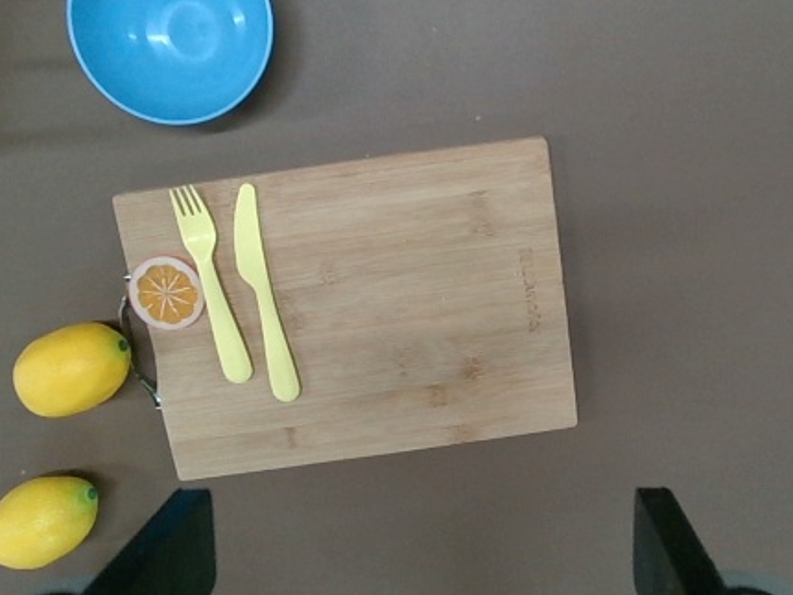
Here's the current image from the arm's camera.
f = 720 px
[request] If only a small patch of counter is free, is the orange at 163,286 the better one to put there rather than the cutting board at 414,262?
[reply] yes
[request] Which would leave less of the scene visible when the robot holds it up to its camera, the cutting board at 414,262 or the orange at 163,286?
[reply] the cutting board
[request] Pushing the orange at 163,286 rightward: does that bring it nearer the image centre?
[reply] yes
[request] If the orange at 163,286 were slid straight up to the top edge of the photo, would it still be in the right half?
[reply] no
